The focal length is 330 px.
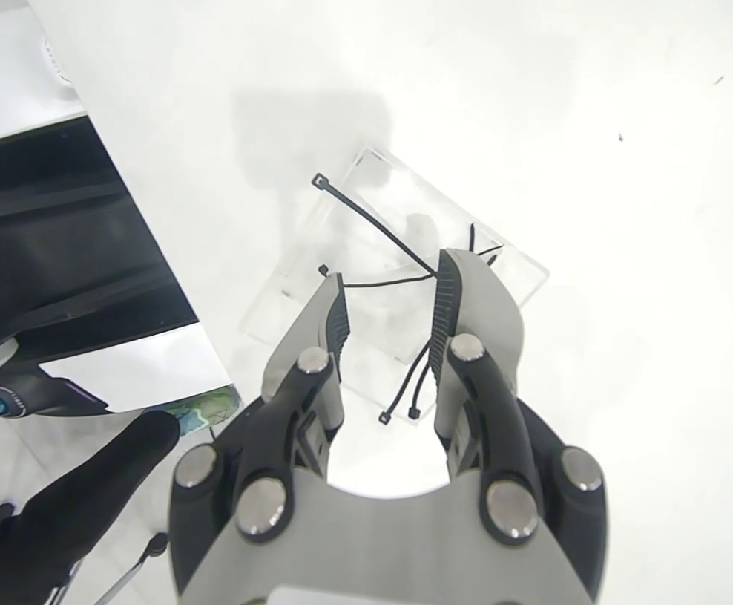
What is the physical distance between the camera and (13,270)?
18.43 inches

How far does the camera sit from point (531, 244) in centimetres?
16.3

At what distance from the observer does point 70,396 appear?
61.7cm

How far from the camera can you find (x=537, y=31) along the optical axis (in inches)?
4.95

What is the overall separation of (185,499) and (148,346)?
1.907 ft

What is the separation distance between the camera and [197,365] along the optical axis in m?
0.588

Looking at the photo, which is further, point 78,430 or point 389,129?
point 78,430

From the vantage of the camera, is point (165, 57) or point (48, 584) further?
point (48, 584)

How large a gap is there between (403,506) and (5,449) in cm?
161.2

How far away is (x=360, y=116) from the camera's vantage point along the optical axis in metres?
0.143

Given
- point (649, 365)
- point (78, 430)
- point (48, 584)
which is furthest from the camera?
point (78, 430)

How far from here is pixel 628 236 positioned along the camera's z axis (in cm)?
15.9

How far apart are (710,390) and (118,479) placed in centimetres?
97.5

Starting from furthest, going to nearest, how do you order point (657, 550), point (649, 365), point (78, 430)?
point (78, 430) > point (657, 550) > point (649, 365)

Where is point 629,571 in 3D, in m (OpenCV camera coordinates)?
(0.204, 0.206, 0.260)

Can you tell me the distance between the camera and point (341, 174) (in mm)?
154

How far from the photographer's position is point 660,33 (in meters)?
0.123

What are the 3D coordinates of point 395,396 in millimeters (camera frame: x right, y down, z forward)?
(18, 55, 205)

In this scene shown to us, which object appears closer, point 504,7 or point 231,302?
point 504,7

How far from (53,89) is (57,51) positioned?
40.6 centimetres

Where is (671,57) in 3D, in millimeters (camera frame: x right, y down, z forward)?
(135, -108, 126)

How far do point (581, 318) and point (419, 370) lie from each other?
0.097 m

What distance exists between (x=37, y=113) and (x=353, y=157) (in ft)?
1.703
